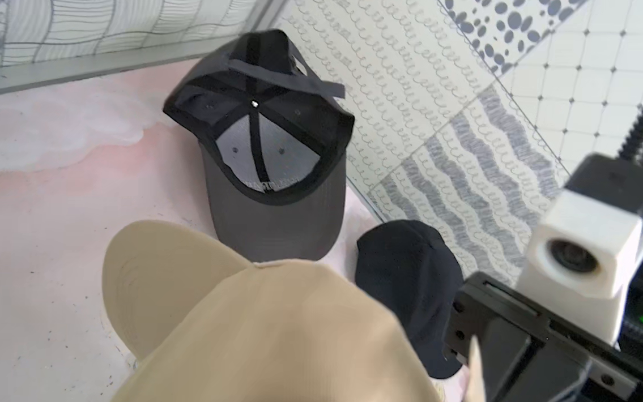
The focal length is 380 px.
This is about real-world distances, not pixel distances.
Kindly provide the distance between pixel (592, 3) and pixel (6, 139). ~660 mm
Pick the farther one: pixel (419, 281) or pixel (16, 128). Pixel (419, 281), by depth.
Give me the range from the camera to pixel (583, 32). The depth is 499 mm.
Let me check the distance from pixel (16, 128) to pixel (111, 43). Just about 175 mm.
